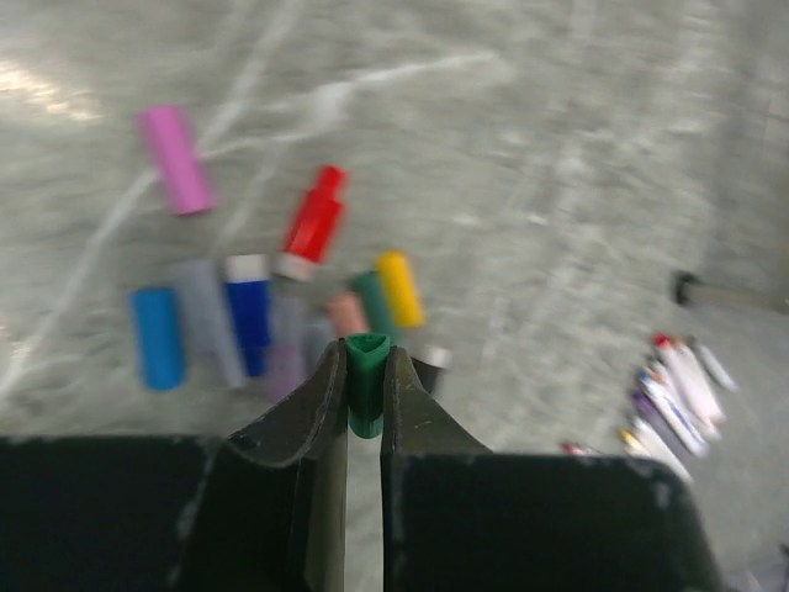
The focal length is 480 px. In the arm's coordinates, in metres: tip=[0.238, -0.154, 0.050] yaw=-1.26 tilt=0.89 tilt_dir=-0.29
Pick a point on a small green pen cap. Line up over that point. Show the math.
Small green pen cap: at (365, 392)
Spot straight below the gripper: (323, 332)
Offset right in the picture ≈ -0.011 m (measured in the arm's xy plane; from this camera angle, the point appears right of the landing spot)
Offset up in the picture ≈ -0.005 m
Picture right, in the arm's axes = (cos(yaw), sin(yaw)) = (cos(-1.26), sin(-1.26)) = (0.306, -0.952)
Picture up, in the arm's axes = (-sin(yaw), cos(yaw)) = (0.952, 0.306)
Move = offset right × picture right + offset up × picture up = -0.011 × (0.306, -0.952) + (-0.005) × (0.952, 0.306) = (-0.008, 0.009) m
New position = tip + move = (0.238, -0.154) + (-0.008, 0.009) = (0.230, -0.145) m
Length of the move = √((-0.008)² + 0.009²) = 0.012 m
Already lined up (within 0.02 m)? 0.012 < 0.02, so yes
